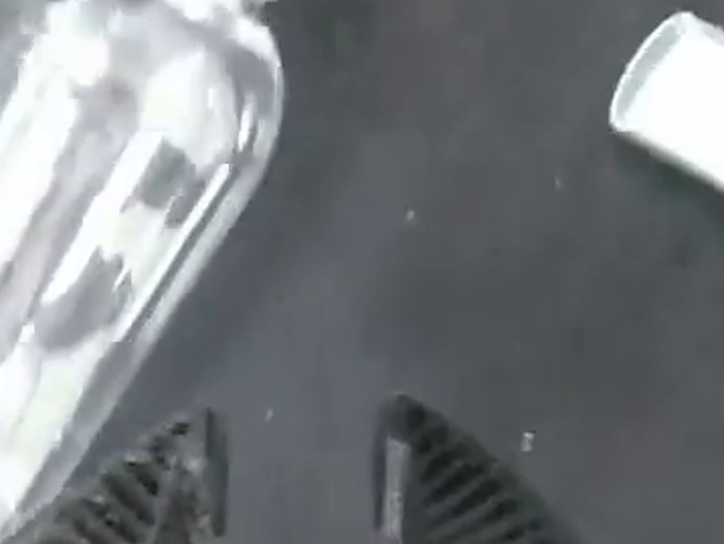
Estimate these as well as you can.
how about point column 411, row 385, is it farther than 24 centimeters from the camera
(Y/N)
N.

What is the distance between the camera and point column 278, row 435?
16.4 centimeters.

Q: distance between point column 615, row 47 and point column 411, row 385?
6.4 centimeters.

Point column 377, row 399 is how far from the camera?
16.3 centimeters.

Looking at this photo, is point column 615, row 47 or point column 360, row 488 farther from where the picture was taken?
Point column 360, row 488.

